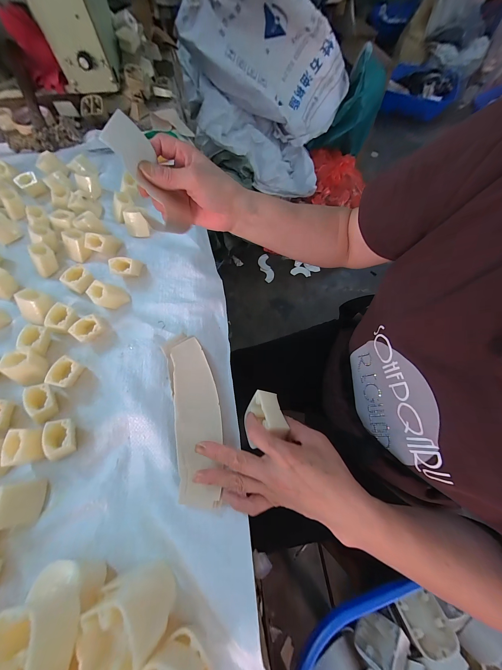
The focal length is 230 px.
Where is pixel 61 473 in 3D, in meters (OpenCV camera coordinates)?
(-0.221, 0.160, 0.269)

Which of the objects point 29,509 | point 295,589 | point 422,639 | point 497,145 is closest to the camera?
point 497,145

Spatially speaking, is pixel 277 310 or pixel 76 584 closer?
pixel 76 584

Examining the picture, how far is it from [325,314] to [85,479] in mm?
1070

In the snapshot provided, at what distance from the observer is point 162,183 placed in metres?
0.246

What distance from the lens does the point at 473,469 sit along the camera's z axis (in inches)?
7.32

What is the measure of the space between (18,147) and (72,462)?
669 millimetres

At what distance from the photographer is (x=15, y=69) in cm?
52.2

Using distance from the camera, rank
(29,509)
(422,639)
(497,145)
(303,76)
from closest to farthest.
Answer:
(497,145), (29,509), (422,639), (303,76)

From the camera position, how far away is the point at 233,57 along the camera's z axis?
0.864 metres

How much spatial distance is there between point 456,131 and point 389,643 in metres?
0.593

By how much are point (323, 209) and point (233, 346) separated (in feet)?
2.722

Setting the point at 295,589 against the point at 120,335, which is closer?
the point at 120,335

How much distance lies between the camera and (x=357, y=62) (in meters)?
1.087

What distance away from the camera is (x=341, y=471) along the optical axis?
0.726ft

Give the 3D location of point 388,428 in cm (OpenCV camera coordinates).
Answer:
(15.5, 10.5, 26.1)

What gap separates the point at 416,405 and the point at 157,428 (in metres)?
0.282

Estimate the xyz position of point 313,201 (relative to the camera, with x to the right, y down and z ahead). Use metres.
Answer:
(0.304, -0.653, 1.135)

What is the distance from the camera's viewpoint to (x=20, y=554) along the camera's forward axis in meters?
0.240

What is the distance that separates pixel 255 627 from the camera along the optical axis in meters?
0.210

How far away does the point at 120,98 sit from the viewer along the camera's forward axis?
55.1cm

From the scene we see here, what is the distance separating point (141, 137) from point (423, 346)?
1.132ft

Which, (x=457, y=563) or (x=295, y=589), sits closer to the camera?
(x=457, y=563)
